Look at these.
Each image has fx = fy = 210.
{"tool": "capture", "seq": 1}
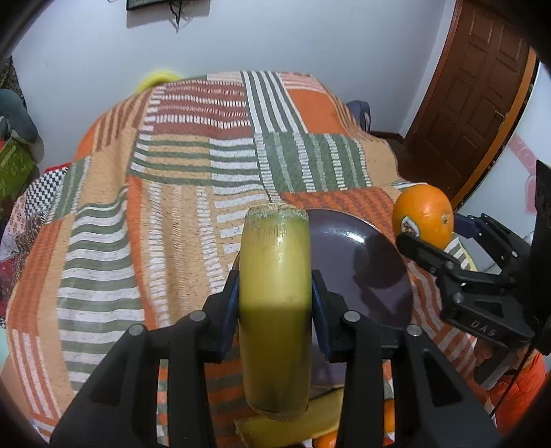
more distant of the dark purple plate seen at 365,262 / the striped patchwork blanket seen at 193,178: the striped patchwork blanket
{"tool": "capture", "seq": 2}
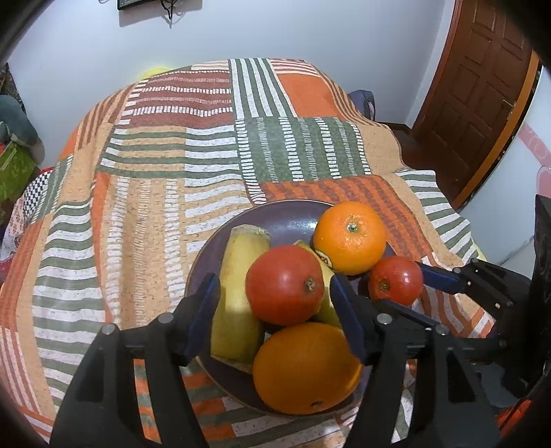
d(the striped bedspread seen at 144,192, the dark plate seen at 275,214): 155 millimeters
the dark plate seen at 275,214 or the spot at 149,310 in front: the spot at 149,310
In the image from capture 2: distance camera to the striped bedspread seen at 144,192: 210 millimeters
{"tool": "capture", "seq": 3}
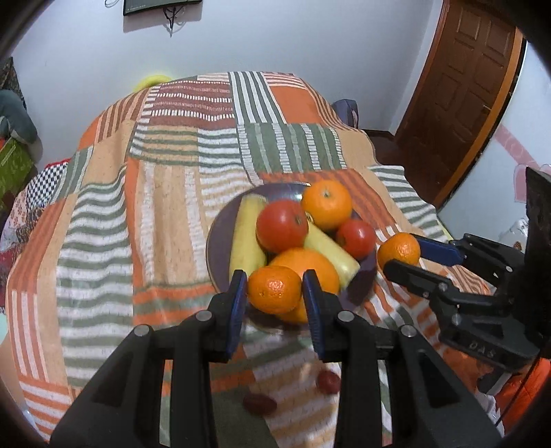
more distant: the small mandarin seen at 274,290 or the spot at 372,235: the spot at 372,235
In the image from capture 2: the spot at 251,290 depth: 115 millimeters
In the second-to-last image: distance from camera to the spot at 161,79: 300 millimeters
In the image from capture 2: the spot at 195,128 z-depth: 287 millimeters
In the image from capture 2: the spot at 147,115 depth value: 255 millimeters
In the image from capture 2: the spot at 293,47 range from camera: 880 millimeters
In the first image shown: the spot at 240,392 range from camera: 136 millimeters
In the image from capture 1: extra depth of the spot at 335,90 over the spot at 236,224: 969 millimeters
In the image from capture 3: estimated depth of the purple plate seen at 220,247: 219 millimeters
